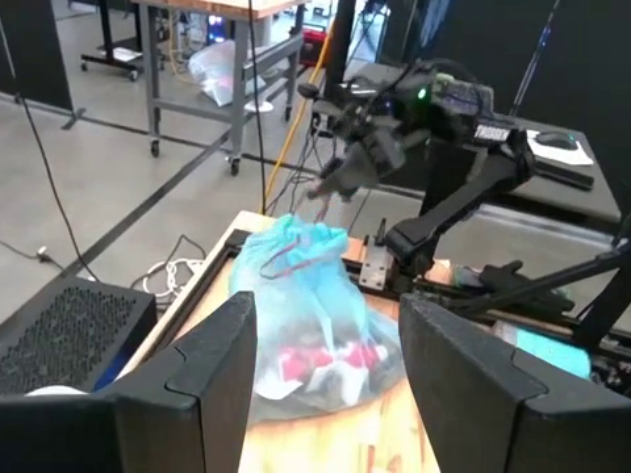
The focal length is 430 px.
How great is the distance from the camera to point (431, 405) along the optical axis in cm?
8.9

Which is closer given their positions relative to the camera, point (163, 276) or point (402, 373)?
point (402, 373)

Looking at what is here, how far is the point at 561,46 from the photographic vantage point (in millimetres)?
2376

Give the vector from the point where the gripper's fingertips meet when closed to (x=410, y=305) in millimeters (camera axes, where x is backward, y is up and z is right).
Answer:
(9, 4, 17)

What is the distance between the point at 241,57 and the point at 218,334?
8.374 ft

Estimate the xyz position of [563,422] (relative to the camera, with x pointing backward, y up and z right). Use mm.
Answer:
(-53, -23, 31)

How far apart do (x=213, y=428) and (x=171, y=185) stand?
269.9cm

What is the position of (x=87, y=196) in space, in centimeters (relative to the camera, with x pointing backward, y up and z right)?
(-237.2, 22.9, -130.3)

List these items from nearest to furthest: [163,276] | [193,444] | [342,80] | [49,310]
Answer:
[193,444] → [49,310] → [342,80] → [163,276]

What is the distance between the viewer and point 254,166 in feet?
9.603

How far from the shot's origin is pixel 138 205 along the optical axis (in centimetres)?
237.3

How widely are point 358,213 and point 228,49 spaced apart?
4.324 feet

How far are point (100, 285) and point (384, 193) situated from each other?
6.786ft

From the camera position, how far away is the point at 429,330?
0.089 m

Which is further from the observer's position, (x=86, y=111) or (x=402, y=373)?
(x=86, y=111)

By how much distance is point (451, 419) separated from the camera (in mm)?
81

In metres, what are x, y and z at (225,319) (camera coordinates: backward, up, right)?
(-0.086, -0.017, -0.018)

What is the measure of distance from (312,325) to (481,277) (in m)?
0.428

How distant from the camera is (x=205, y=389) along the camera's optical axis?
0.060 metres

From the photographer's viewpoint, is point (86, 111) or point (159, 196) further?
point (86, 111)

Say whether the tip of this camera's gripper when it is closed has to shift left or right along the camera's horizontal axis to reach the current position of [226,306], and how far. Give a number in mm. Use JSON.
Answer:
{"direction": "left", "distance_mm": 26}

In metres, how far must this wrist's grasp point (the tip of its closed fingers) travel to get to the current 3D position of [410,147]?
0.570

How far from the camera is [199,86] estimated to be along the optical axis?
2997mm

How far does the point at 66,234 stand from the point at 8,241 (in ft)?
0.831

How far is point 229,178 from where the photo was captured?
9.072 ft

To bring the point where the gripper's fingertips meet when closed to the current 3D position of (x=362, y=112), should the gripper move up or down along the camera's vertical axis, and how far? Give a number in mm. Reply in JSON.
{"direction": "up", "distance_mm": 199}

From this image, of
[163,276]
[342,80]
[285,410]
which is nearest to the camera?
[285,410]
